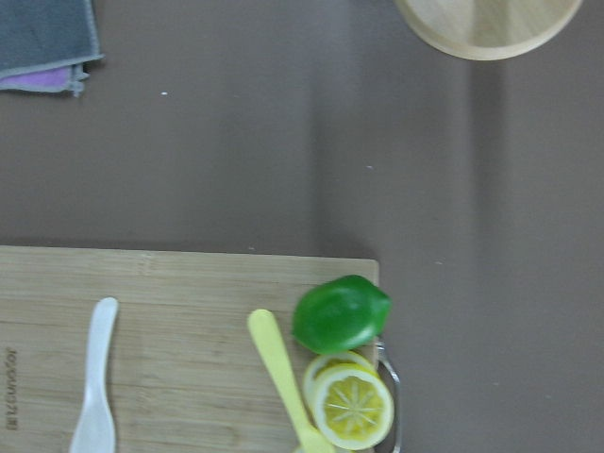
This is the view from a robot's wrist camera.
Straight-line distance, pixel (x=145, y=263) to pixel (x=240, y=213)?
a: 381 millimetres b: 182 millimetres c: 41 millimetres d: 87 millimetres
d

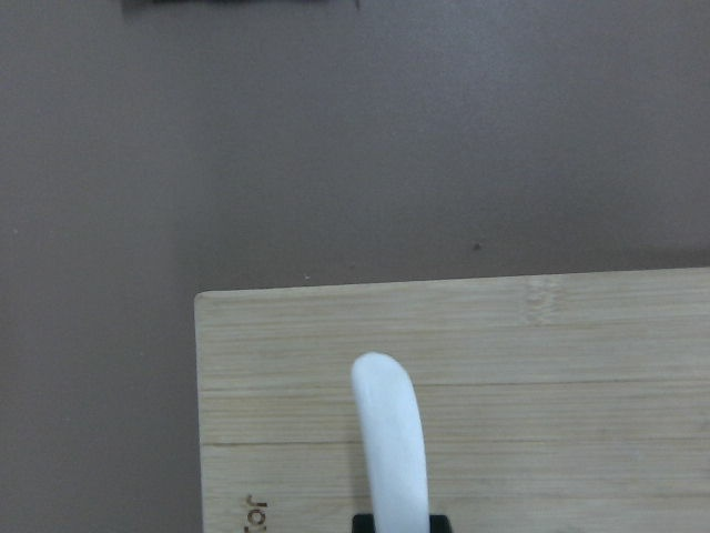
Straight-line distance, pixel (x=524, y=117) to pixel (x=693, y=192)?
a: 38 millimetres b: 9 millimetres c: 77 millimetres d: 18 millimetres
c

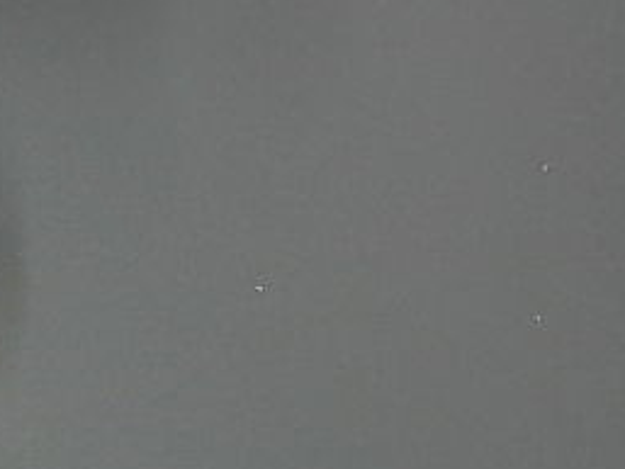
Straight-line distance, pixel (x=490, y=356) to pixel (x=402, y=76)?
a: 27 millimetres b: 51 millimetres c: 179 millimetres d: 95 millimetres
d

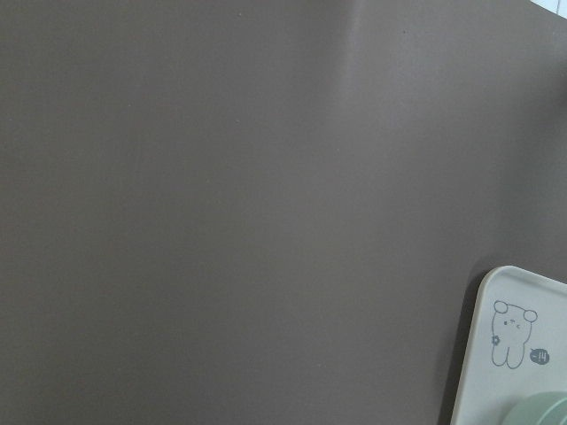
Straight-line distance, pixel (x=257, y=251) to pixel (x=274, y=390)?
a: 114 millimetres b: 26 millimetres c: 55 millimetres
a

